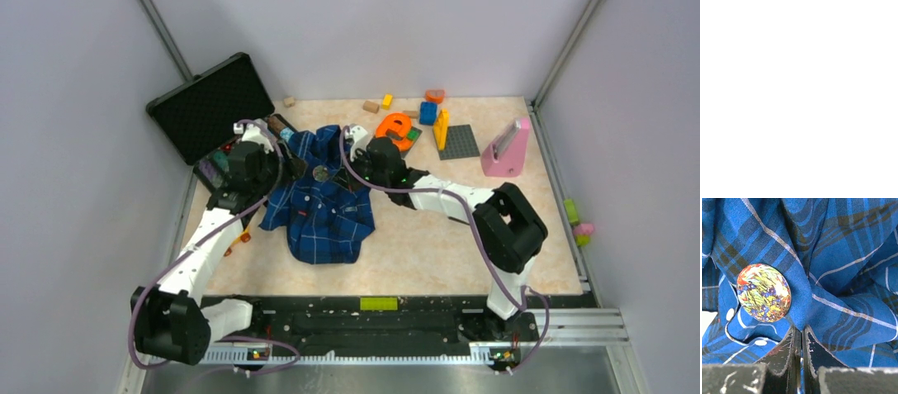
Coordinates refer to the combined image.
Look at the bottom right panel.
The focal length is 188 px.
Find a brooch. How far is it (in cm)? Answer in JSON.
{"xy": [763, 292], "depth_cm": 12.7}
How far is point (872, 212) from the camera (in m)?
0.15
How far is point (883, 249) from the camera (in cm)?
24.5
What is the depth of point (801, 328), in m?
0.13
